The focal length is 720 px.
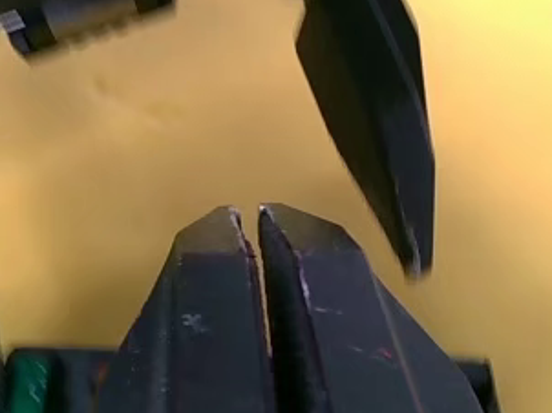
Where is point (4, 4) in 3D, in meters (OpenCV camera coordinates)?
(-0.051, -0.038, 0.128)

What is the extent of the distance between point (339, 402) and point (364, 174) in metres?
0.081

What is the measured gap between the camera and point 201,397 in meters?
0.060

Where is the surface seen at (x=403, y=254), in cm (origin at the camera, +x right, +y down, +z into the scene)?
(2.2, 0.8, 13.2)

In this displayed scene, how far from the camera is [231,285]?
7.4cm

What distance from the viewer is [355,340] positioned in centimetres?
6.8

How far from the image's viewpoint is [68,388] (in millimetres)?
131

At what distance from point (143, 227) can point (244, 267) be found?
0.107 m

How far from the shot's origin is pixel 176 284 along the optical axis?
7.3cm

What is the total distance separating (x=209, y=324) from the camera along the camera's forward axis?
2.68 inches

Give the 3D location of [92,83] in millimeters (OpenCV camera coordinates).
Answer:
(-54, -36, 204)

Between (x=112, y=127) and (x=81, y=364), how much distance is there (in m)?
0.081

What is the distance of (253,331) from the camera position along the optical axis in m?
0.068

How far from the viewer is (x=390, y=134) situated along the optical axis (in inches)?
5.07

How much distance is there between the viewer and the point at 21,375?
0.126 m
